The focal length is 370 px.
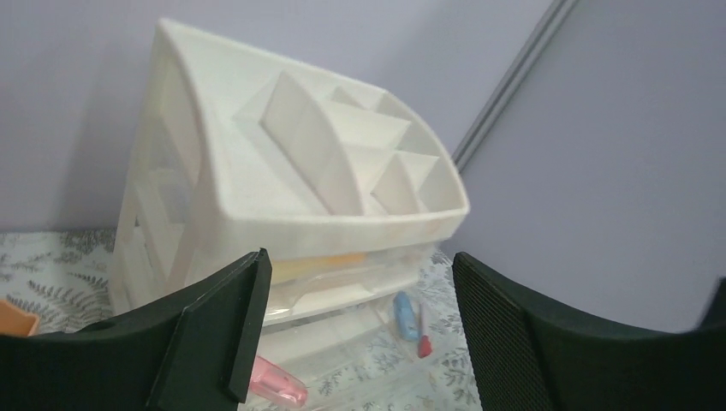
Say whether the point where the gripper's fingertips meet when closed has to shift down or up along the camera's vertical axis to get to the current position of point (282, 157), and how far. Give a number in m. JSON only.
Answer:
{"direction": "up", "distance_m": 0.061}

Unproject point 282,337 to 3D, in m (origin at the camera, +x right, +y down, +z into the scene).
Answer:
(-0.071, 0.111, 0.317)

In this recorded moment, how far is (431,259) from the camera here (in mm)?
701

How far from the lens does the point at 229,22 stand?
1.155 feet

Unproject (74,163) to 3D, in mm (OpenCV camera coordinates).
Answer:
(-284, -45, 355)

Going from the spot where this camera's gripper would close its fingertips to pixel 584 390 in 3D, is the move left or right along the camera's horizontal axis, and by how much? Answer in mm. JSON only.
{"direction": "right", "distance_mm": 38}

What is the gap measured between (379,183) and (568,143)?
493 mm

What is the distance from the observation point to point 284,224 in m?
0.197

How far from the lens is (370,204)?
11.70 inches

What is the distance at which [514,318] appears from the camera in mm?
87

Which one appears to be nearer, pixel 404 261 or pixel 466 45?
pixel 404 261

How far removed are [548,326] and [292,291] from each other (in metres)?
0.210

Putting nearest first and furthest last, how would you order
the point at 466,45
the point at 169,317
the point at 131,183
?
the point at 169,317 → the point at 131,183 → the point at 466,45

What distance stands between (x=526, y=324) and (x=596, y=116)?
2.181ft

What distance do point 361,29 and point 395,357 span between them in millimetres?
408

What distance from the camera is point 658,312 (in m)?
0.562

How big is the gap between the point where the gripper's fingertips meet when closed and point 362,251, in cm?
10.9

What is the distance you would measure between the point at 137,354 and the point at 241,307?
0.170 ft

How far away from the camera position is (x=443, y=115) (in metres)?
0.660

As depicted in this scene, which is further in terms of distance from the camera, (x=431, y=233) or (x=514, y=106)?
(x=514, y=106)

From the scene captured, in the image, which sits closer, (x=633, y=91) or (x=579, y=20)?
(x=633, y=91)

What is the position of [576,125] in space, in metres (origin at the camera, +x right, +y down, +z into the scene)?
(0.367, -0.146, 0.633)

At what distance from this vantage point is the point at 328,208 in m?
0.265

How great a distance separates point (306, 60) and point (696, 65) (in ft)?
1.825

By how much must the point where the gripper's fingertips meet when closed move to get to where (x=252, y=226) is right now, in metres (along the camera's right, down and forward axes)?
(-0.054, -0.010, 0.035)

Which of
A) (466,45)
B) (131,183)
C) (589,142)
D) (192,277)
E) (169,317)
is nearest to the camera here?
(169,317)

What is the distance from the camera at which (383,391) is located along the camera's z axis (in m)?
0.414
